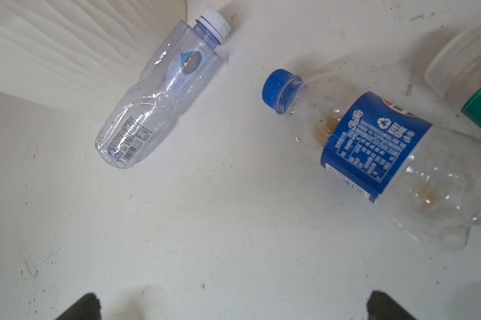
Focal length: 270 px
Question: Would pushing the blue-capped bottle at (410, 163) toward the gripper mean moving it leftward in the camera's view?
1) yes 2) no
Answer: 1

Question: If the wrist camera were remounted upside down, on which side of the gripper would the blue-capped bottle at (410, 163) show up in its photos, left or right?
1) right 2) left
Answer: 2

Question: Should the photographer's focus distance for the Pocari Sweat bottle at (186, 60) be set farther or nearer compared with that for the blue-capped bottle at (410, 163)?
1) farther 2) nearer
Answer: 1

